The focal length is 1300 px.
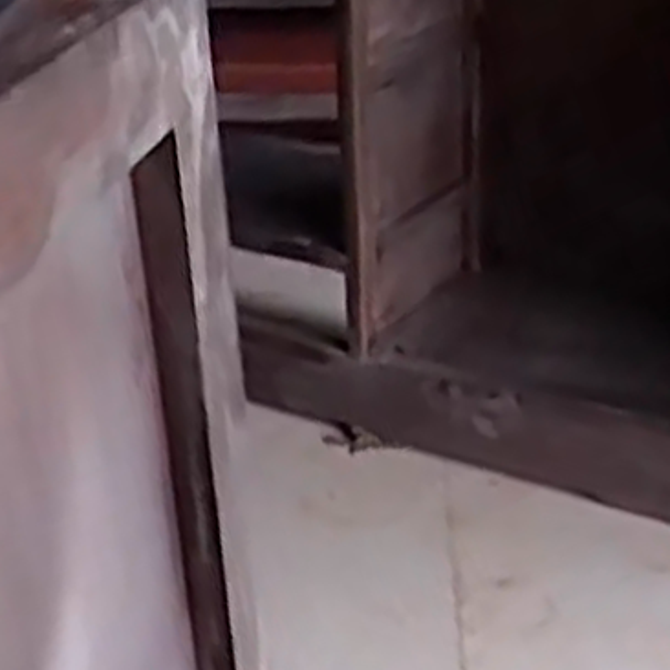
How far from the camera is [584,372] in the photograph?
152.5 centimetres

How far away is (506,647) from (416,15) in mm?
787

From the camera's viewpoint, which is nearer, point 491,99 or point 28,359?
point 28,359

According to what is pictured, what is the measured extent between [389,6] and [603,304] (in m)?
0.54

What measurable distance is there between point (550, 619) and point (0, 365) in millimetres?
1154

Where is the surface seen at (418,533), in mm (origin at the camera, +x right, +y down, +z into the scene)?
(102, 242, 1574)

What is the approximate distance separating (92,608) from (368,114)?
3.908 ft

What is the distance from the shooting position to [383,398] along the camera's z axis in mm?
1711

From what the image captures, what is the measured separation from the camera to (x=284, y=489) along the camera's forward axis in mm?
1699

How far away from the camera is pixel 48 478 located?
0.40 meters

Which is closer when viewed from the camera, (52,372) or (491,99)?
(52,372)

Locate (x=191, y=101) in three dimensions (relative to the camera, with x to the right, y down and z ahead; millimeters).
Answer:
(-50, -81, 459)

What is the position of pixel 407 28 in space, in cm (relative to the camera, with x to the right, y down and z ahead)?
(9.0, -38.0, 162.4)

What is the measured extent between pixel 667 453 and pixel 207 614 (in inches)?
41.65

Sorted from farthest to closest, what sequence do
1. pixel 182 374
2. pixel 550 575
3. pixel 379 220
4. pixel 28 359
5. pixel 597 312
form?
pixel 597 312 > pixel 379 220 > pixel 550 575 > pixel 182 374 > pixel 28 359

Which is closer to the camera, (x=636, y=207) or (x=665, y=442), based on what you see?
(x=665, y=442)

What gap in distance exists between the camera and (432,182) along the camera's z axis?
1.81m

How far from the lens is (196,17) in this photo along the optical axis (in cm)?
45.3

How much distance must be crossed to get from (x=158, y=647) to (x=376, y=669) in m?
0.87

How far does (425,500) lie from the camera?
162.1 centimetres

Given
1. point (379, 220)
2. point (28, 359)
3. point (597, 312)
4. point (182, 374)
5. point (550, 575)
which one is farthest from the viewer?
point (597, 312)

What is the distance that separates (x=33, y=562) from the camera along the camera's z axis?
0.39m

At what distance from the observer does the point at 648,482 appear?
153.3 centimetres
